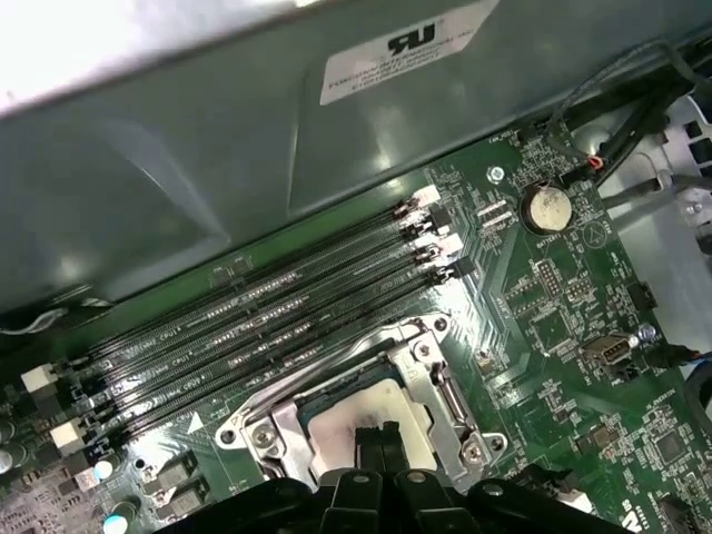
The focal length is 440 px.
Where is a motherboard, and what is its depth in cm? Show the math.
Location: (483, 264)
Edge pixels: (46, 333), (663, 331)
Size in the image = sqrt((663 - 46)^2 + (333 - 331)^2) = 617 px
Physical size ≈ 25.6 cm
Distance from the camera = focal length * physical size / size in the image = 440 * 25.6 / 617 = 18.3 cm
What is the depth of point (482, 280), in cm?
18.8
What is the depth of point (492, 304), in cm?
18.8
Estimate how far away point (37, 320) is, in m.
0.135
